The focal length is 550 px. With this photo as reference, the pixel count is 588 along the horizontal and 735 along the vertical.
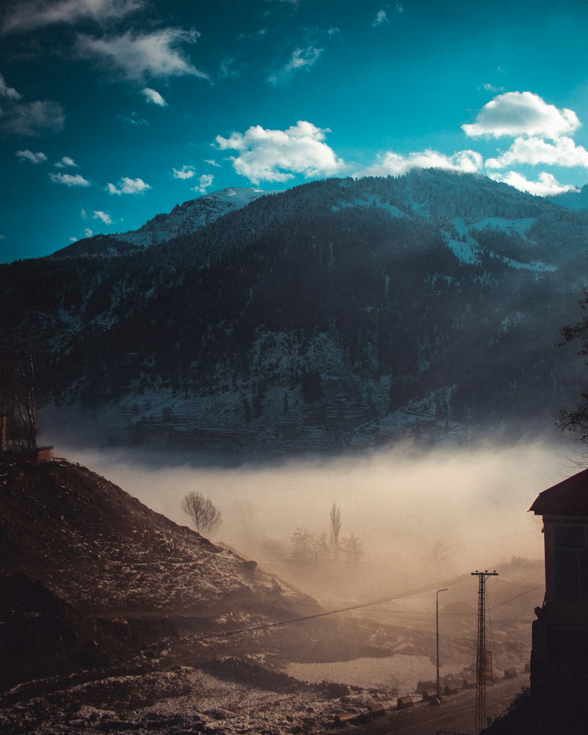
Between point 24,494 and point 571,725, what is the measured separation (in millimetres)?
48652

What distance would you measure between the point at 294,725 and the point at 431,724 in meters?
8.47

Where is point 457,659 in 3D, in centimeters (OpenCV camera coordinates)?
(1557, 2775, 5269)

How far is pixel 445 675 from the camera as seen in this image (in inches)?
1850

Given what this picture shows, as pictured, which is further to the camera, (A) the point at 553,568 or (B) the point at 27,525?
(B) the point at 27,525

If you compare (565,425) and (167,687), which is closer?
(565,425)

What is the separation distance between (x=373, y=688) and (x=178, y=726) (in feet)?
53.9

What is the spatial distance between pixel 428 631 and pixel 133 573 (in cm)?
3281

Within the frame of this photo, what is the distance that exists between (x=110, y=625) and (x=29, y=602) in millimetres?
6152

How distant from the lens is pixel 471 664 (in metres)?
51.4

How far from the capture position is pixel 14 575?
136 ft

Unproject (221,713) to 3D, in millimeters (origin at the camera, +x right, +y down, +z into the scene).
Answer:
(-4520, 21541, 34500)

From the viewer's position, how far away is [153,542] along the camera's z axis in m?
55.8

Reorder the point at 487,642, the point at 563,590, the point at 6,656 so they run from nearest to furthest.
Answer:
the point at 563,590, the point at 6,656, the point at 487,642

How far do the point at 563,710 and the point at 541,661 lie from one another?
1132 millimetres

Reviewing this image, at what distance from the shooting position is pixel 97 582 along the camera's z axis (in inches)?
1825

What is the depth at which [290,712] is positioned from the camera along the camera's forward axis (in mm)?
36125

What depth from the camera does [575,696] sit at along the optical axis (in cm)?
1345

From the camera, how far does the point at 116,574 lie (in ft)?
159

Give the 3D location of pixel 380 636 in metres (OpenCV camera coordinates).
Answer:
(8.69, 27.14, 55.91)

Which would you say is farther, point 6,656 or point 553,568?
point 6,656

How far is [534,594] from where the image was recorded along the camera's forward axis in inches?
3071

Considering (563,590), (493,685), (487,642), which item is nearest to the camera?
(563,590)
